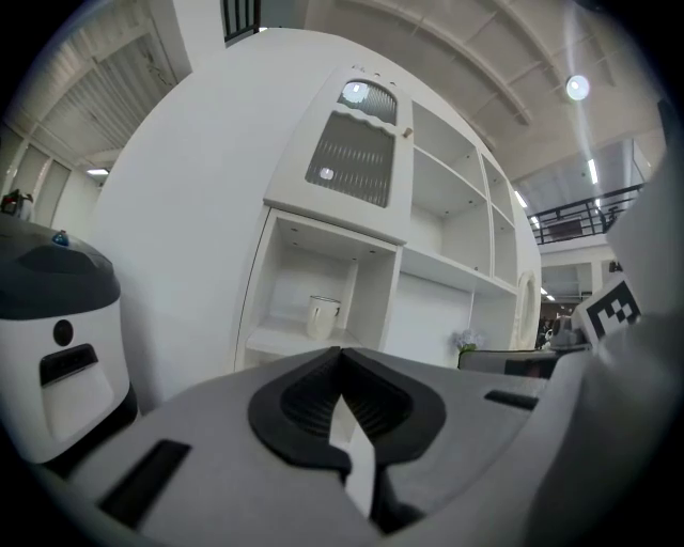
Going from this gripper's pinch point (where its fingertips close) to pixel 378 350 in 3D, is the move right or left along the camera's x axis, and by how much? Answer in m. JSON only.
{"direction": "right", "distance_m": 0.070}

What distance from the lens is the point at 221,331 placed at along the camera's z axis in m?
0.44

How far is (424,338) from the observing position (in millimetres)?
631

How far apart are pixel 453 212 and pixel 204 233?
3.252ft

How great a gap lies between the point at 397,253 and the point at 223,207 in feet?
1.89

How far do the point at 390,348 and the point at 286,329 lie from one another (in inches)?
16.79

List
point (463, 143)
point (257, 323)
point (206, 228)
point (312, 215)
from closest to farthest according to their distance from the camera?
point (312, 215) → point (257, 323) → point (206, 228) → point (463, 143)

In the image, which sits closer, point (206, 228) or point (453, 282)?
point (206, 228)

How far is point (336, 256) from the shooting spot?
52.4 centimetres

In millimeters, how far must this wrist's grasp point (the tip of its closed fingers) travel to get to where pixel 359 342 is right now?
313

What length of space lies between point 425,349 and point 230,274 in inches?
32.90

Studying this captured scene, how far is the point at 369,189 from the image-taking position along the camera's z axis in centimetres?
31.7

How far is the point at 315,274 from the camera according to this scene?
53.0cm

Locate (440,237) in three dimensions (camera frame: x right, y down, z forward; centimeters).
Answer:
(46.9, -14.7, 67.5)

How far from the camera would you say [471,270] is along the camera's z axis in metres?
0.40

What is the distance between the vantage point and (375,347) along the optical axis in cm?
31.5

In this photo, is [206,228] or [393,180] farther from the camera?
[206,228]

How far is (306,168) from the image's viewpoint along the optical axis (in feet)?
0.92

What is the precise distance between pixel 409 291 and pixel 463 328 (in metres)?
0.43

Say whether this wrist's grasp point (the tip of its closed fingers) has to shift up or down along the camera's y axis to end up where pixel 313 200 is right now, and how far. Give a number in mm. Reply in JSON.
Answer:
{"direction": "up", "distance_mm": 180}

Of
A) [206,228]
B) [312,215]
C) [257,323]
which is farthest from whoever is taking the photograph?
[206,228]

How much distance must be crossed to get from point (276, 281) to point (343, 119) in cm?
50.4

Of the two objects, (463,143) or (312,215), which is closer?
(312,215)

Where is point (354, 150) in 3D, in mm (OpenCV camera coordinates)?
(32, -274, 321)

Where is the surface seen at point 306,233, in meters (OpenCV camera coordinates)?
(-0.075, -0.078, 0.342)

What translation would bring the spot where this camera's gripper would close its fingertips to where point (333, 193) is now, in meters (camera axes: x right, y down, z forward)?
(-0.020, -0.197, 0.181)

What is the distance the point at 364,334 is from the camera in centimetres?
37.9
